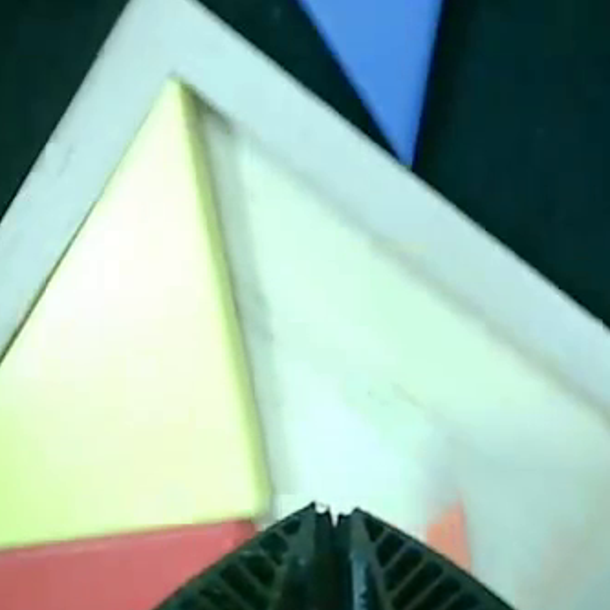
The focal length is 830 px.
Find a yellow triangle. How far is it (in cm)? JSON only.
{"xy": [114, 425], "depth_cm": 14.0}
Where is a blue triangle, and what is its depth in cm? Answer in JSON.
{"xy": [380, 37], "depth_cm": 12.1}
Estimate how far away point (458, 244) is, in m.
0.131
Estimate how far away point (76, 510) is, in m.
0.144
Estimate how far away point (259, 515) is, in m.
0.146
